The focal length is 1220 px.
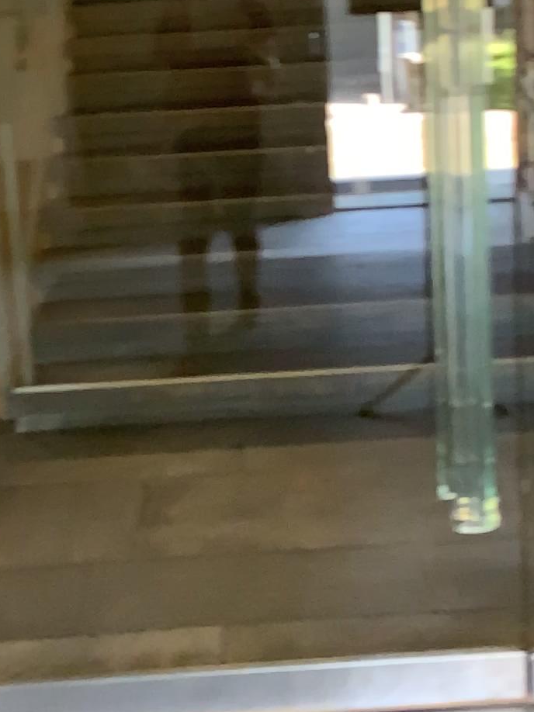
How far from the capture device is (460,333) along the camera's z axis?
2.52 metres

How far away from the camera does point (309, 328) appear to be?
4673 mm

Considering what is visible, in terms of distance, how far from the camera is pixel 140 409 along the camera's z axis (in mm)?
4360

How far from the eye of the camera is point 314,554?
341 centimetres

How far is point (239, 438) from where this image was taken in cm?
427

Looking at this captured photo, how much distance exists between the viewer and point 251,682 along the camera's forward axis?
2.69 m

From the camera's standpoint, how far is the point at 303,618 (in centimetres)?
303
